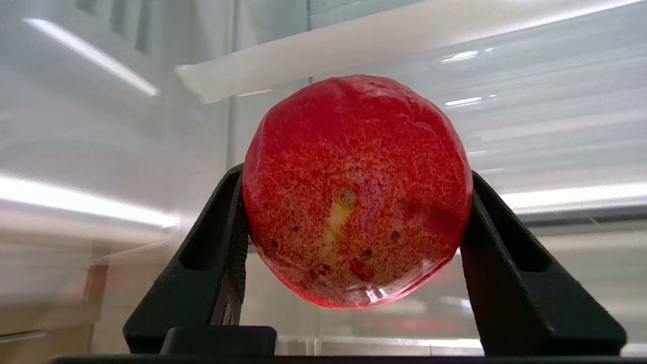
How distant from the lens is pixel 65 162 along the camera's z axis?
29.9 centimetres

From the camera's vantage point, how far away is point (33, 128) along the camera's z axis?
0.903 feet

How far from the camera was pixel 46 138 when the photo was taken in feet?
0.93

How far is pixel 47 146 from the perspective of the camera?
0.29 meters

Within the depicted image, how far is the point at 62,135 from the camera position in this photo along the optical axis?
285 mm
